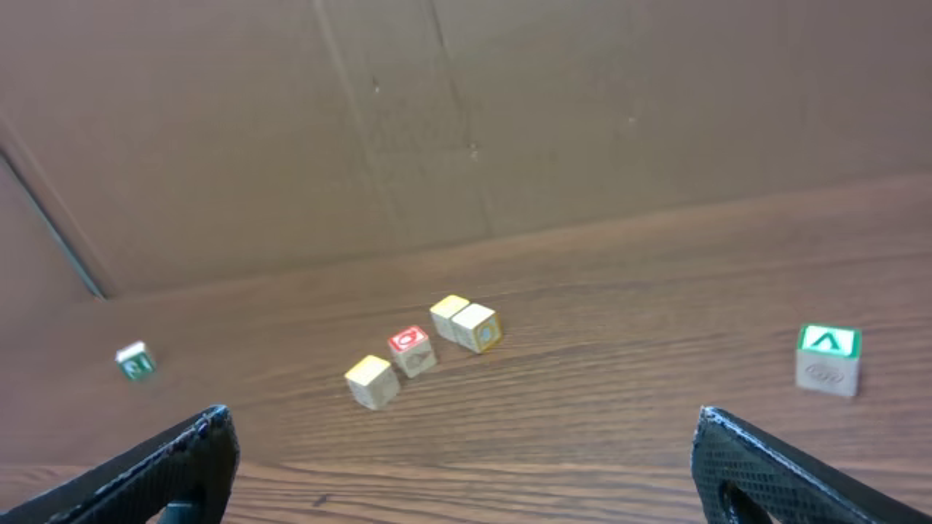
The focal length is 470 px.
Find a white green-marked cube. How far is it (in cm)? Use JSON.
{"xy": [830, 344], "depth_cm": 27.8}
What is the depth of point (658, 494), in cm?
26.2
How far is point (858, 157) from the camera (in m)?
0.498
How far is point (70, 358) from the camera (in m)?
0.686
